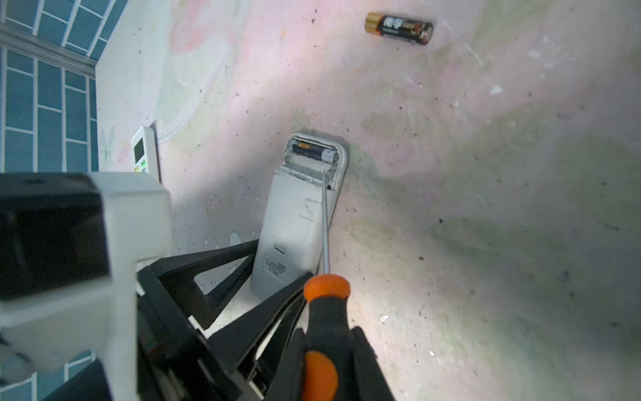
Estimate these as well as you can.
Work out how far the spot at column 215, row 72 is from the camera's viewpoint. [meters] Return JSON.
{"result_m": 0.261}
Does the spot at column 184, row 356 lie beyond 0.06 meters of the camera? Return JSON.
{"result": true}
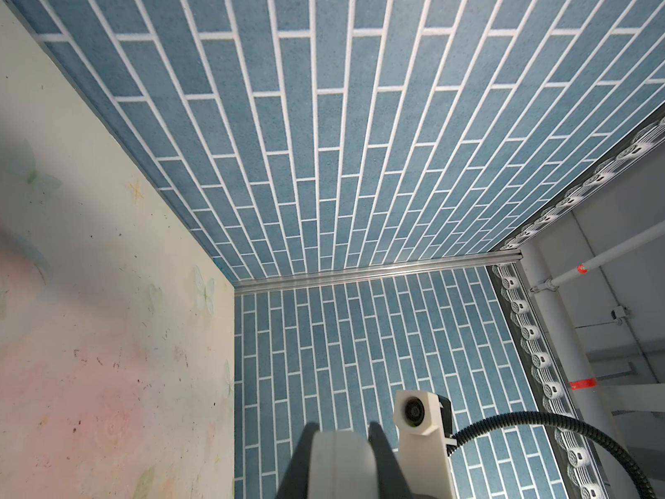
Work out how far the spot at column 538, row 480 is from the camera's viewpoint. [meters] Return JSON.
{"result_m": 0.664}
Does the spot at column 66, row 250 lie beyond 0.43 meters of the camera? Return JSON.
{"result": false}
